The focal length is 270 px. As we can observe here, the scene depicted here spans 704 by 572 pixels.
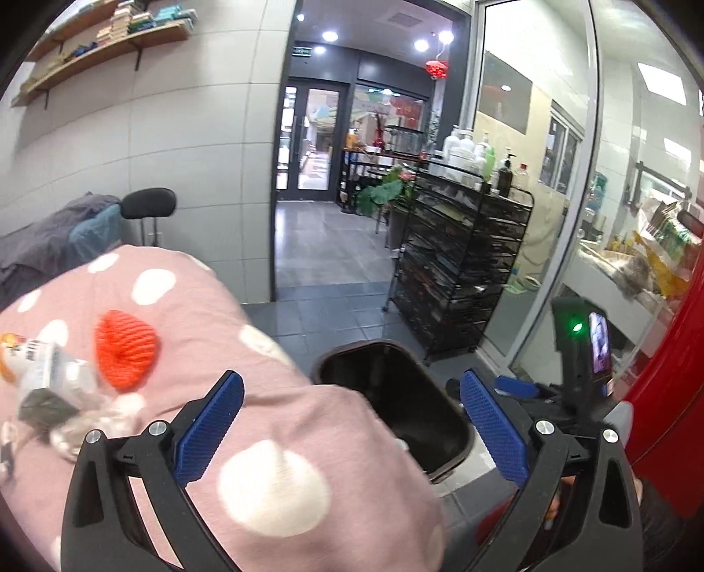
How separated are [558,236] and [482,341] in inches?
67.37

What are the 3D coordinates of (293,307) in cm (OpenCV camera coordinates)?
(-34.3, 6.9, 151.7)

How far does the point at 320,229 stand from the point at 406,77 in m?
3.262

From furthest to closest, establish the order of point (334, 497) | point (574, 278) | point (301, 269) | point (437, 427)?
point (301, 269) → point (574, 278) → point (437, 427) → point (334, 497)

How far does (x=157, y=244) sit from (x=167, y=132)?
56.8cm

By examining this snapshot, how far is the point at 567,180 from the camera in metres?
1.774

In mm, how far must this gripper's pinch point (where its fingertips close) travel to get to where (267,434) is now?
93

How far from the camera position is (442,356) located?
1296mm

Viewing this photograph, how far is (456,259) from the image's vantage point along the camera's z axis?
1020 mm

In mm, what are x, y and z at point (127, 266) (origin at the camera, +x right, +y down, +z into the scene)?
(-362, -47, 318)

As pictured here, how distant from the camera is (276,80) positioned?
0.887 metres

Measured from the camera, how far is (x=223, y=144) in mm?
980

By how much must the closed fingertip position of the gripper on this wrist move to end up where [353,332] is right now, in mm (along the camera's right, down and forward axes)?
(3, 155, 1261)

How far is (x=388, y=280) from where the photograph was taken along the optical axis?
7.199 ft

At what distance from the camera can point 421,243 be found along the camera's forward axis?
1254 millimetres

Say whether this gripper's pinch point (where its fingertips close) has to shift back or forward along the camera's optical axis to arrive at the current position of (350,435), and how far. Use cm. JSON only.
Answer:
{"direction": "forward", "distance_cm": 6.3}

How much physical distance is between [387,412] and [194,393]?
0.524 metres

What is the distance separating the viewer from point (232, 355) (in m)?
0.232

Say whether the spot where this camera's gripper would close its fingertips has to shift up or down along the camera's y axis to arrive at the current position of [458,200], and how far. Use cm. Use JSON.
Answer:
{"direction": "up", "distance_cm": 41.1}

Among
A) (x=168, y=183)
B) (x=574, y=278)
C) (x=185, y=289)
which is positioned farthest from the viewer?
(x=168, y=183)

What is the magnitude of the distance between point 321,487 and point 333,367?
374mm

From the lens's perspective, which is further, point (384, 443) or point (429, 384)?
point (429, 384)

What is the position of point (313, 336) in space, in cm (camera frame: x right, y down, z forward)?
(-19.7, 20.4, 133.6)

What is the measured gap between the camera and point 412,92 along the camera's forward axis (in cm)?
363.1

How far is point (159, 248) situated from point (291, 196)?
13.615ft

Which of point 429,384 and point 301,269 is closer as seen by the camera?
point 429,384

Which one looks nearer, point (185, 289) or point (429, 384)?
point (185, 289)
